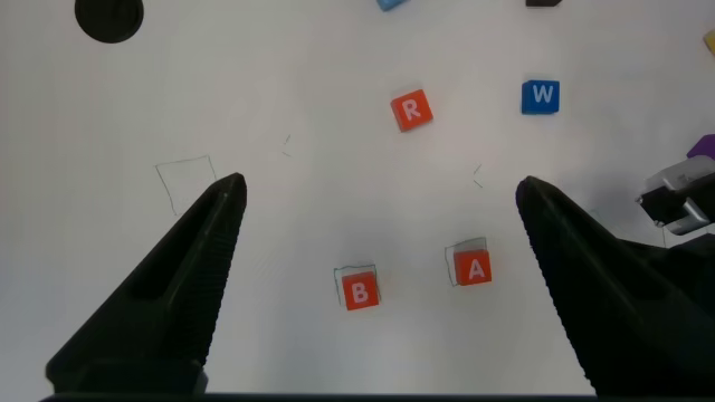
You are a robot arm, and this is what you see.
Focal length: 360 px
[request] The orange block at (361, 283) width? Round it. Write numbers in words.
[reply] Three centimetres
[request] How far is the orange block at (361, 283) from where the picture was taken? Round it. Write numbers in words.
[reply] Thirty-three centimetres
